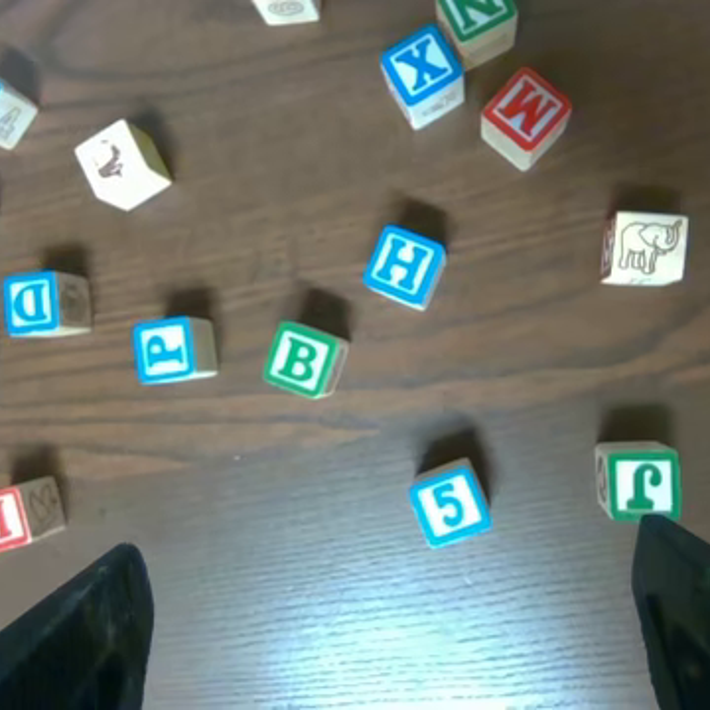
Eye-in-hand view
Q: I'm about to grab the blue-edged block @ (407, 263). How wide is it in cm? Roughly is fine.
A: 3
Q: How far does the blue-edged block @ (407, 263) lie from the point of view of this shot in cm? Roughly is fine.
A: 30
